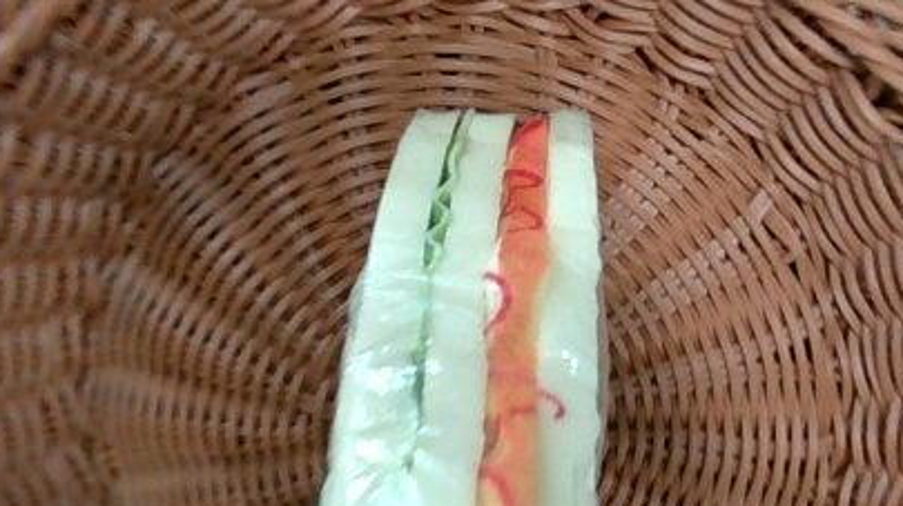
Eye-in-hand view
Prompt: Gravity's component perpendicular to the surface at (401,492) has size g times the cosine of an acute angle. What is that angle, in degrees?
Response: 50 degrees

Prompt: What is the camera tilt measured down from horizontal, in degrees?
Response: 79 degrees

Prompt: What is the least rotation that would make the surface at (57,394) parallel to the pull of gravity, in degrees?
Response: 40 degrees

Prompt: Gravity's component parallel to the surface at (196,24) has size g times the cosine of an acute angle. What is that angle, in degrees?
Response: 31 degrees

